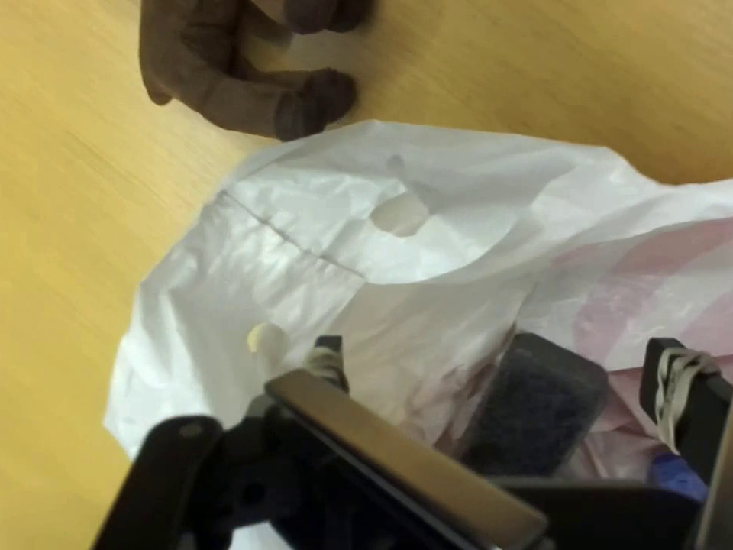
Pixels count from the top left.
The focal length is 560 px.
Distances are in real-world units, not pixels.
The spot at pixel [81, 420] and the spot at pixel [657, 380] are 50 cm apart.
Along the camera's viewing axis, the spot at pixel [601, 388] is 26 cm out.
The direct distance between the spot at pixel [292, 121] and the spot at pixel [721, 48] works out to 20 cm.
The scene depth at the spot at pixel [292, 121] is 28 cm.
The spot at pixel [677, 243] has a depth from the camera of 25 cm.
